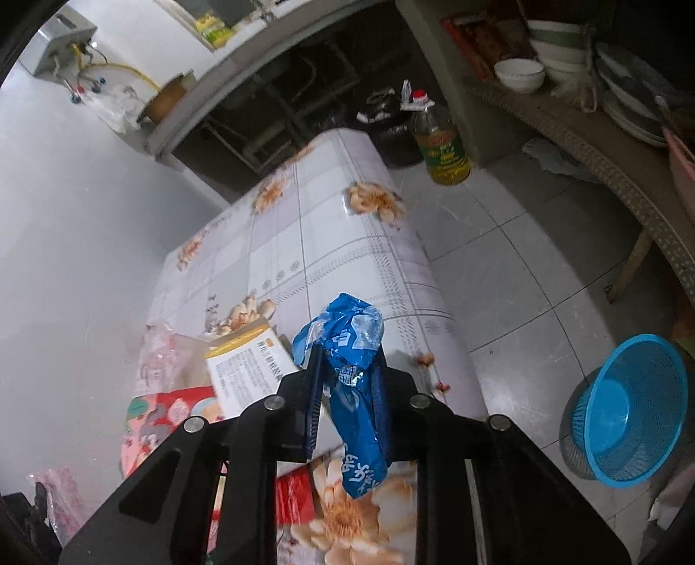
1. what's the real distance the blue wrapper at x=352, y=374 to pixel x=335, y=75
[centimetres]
Around 124.6 centimetres.
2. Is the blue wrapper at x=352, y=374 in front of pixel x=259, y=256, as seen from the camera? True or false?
True.
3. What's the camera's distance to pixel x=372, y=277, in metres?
Around 0.246 metres.
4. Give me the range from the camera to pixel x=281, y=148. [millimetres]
It's roughly 1304 millimetres from the lens.
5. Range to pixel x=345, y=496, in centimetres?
About 15.4 centimetres from the camera.
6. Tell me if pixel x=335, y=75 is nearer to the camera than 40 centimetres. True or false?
False.
